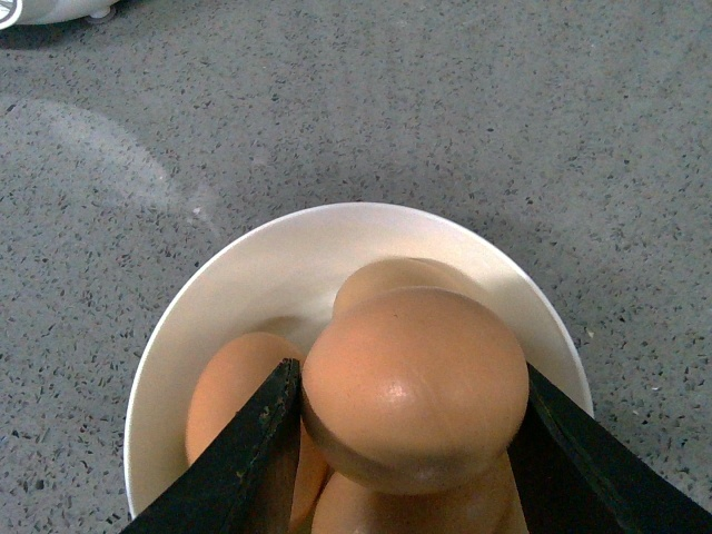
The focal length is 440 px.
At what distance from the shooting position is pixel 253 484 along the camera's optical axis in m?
0.06

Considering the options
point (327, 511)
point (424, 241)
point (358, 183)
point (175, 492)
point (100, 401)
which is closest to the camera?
point (175, 492)

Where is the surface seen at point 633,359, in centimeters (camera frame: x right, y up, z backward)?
(10.0, -3.1, -15.8)

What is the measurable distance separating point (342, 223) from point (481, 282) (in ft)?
0.15

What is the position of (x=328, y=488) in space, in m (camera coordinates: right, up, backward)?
(-0.007, -0.057, -0.116)

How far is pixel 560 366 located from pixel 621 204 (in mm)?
108

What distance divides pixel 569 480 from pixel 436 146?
0.17 meters

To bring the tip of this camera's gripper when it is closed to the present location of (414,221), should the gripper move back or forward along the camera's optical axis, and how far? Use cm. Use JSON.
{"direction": "forward", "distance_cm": 3.3}

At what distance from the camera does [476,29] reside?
242 millimetres

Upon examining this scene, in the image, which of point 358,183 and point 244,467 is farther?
point 358,183

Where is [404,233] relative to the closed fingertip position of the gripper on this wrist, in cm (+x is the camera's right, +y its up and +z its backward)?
(0.7, 3.5, -3.5)

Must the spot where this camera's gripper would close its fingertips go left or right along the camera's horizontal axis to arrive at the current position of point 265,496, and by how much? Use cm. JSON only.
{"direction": "left", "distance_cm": 2.2}

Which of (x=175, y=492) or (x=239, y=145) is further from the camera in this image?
(x=239, y=145)

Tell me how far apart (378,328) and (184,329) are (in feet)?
0.24

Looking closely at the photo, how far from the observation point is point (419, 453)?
0.240 feet

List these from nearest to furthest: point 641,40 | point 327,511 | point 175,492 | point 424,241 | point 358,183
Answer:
point 175,492 → point 327,511 → point 424,241 → point 358,183 → point 641,40

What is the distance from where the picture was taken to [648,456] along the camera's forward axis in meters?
0.14

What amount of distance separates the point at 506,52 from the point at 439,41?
36mm

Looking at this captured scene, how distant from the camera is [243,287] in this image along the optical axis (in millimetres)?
140

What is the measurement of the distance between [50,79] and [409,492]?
28.7cm

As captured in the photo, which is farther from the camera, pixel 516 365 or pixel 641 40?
pixel 641 40

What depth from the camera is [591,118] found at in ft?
0.69

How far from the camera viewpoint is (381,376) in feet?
0.25

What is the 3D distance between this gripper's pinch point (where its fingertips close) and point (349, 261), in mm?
53

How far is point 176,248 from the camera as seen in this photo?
0.19 meters

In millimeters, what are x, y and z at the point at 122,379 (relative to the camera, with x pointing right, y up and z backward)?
(-89, -41, -168)

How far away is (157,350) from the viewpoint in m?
0.12
